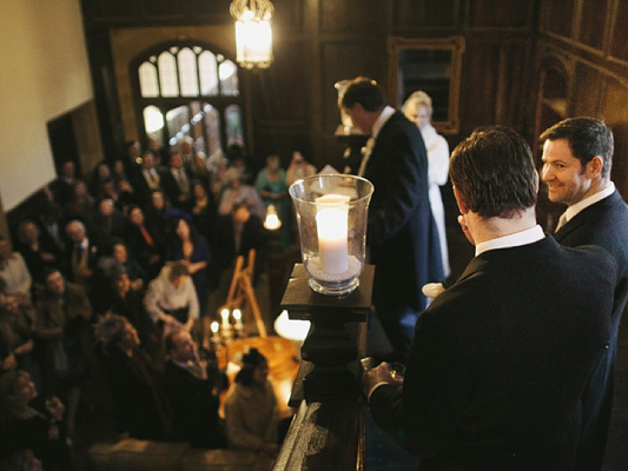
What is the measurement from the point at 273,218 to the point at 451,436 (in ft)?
14.3

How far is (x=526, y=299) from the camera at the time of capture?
3.77ft

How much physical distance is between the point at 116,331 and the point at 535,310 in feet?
10.6

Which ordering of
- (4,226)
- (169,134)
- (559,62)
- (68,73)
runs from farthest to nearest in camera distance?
(169,134) → (68,73) → (4,226) → (559,62)

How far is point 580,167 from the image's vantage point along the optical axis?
5.86 ft

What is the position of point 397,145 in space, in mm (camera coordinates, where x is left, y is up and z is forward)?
(-337, 363, 2493)

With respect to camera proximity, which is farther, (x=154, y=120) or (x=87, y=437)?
(x=154, y=120)

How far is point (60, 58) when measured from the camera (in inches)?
305

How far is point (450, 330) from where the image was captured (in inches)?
45.0

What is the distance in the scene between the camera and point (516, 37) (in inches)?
261

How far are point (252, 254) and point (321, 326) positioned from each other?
431 cm

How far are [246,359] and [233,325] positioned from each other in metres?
1.66

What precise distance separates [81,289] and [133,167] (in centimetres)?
275

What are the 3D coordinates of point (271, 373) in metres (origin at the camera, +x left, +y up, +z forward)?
(0.34, -1.12, 5.03)

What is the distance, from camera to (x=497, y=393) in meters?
1.20

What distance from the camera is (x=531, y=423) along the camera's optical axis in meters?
1.24

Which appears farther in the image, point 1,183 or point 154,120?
point 154,120

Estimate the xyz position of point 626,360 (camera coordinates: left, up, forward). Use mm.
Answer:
(-1560, -627, 3072)

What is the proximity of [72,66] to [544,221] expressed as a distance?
6.98 metres

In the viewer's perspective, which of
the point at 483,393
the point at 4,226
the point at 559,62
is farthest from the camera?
the point at 4,226

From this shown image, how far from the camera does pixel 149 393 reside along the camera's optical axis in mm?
3747

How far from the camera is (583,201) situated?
1.79 m

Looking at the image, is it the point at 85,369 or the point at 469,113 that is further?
the point at 469,113
